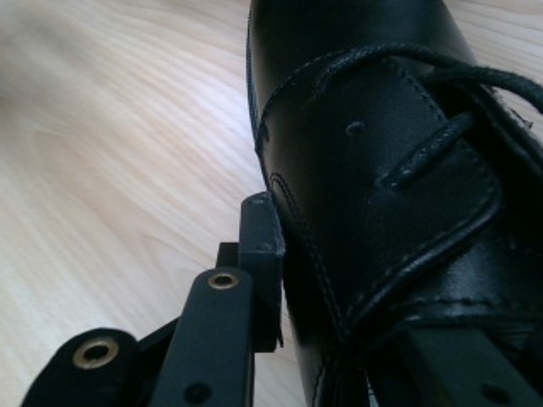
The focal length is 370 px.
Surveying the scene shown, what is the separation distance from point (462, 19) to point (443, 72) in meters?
0.153

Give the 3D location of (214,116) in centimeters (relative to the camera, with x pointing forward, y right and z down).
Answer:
(22.5, -3.5, -5.3)

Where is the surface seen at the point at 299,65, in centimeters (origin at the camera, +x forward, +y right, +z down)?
(10.0, 0.8, -3.8)

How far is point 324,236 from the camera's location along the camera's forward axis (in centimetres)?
7.5

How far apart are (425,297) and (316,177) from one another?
3.3 centimetres

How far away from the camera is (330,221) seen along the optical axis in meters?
0.075

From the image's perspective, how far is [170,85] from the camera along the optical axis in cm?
24.1

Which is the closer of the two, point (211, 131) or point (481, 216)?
point (481, 216)

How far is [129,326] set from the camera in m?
0.198

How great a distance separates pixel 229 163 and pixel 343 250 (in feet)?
0.490

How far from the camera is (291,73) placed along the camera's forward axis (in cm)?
10.1

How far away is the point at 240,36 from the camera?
0.238 metres

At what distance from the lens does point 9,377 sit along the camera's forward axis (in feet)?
0.683

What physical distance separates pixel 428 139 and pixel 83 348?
0.073 meters

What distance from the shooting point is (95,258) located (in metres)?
0.217

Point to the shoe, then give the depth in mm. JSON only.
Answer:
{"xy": [380, 170], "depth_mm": 75}

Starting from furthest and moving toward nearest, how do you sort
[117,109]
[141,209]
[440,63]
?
[117,109] → [141,209] → [440,63]

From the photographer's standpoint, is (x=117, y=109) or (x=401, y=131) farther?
(x=117, y=109)
